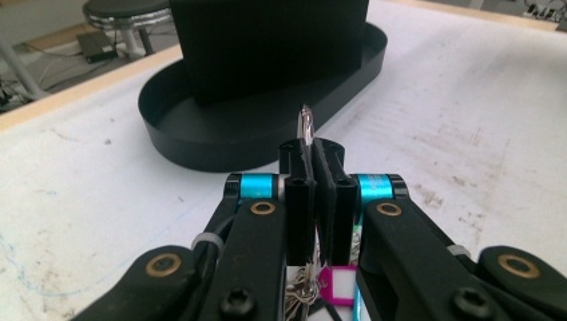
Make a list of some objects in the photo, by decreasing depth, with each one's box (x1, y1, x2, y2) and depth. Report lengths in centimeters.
black box: [76, 31, 118, 64], 184.4 cm
black box: [171, 0, 368, 104], 26.6 cm
black oval tray: [139, 24, 388, 173], 25.4 cm
pink key tag: [318, 265, 357, 306], 16.0 cm

